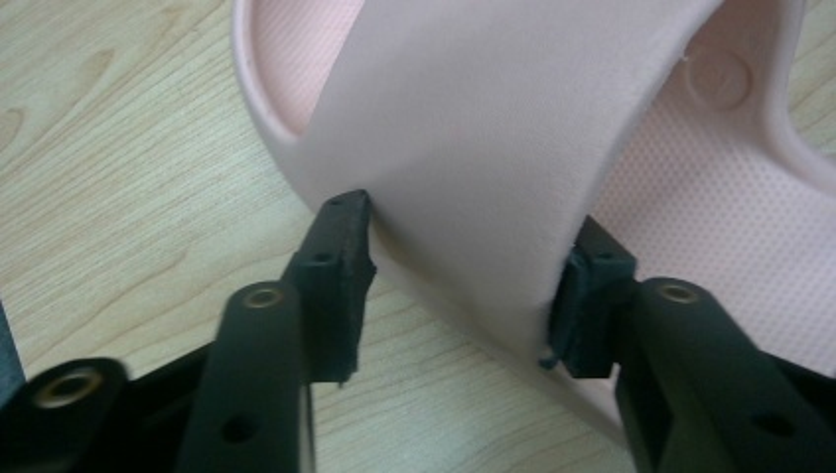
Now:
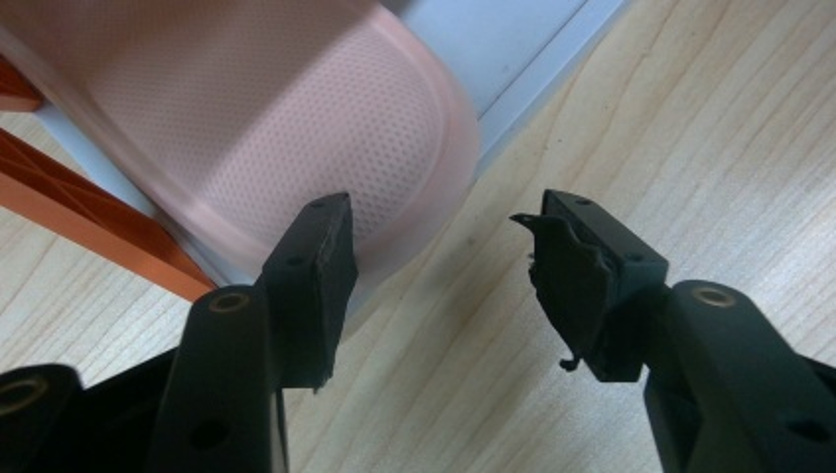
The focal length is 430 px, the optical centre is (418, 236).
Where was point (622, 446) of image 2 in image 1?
out of view
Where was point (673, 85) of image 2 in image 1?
out of view
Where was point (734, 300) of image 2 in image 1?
on the gripper
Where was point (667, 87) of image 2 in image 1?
out of view
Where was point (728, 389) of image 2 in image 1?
on the gripper
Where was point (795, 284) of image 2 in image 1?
out of view
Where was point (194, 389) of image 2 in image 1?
on the gripper
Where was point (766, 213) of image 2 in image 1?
out of view
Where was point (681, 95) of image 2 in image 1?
out of view
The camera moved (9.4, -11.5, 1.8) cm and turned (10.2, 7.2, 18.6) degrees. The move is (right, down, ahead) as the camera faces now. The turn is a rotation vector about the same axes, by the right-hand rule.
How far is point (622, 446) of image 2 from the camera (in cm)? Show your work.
Same point in image 1: out of view, so can't triangulate
Depth ≈ 12.6 cm
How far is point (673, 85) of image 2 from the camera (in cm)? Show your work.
Same point in image 1: out of view, so can't triangulate
Depth ≈ 14.5 cm
